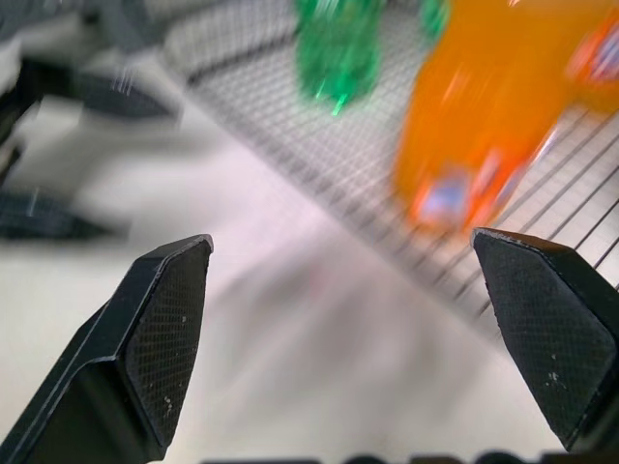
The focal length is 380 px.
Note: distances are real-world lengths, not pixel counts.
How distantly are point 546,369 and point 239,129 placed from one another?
25.3cm

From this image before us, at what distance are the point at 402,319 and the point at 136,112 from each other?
0.18m

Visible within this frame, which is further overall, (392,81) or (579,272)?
(392,81)

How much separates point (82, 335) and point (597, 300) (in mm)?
85

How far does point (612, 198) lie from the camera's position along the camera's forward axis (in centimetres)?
23.3

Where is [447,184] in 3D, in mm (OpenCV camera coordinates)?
(70, -23, 186)

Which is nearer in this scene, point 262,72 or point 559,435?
point 559,435

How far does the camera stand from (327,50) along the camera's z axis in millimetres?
250

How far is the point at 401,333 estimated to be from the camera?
179 mm

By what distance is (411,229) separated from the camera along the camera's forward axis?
0.22 m

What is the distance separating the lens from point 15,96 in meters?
0.18

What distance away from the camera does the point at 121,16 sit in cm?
31.9

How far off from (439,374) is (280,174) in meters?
0.15

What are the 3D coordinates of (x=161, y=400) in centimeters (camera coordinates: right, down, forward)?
(-2.6, 3.1, 6.9)

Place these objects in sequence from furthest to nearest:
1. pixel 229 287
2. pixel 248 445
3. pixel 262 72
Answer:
pixel 262 72, pixel 229 287, pixel 248 445

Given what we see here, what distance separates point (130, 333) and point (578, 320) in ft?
0.24

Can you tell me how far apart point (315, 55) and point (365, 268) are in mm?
148

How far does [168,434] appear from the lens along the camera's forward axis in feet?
0.23

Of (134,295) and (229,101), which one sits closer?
(134,295)

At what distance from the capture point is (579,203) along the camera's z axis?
0.756 feet

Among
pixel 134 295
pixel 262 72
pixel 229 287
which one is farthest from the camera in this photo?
pixel 262 72

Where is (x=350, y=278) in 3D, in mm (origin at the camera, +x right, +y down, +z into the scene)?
(24, 25, 199)

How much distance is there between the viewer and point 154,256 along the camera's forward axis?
7.7cm
